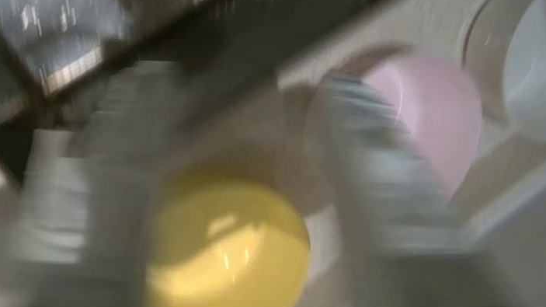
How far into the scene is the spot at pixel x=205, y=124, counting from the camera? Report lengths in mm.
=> 321 mm
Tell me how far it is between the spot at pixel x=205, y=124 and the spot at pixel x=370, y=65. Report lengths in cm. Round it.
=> 12 cm
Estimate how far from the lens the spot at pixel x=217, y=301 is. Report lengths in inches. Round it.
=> 14 in
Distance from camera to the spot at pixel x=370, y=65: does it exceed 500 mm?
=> No
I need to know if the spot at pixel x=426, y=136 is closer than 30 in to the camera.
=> Yes
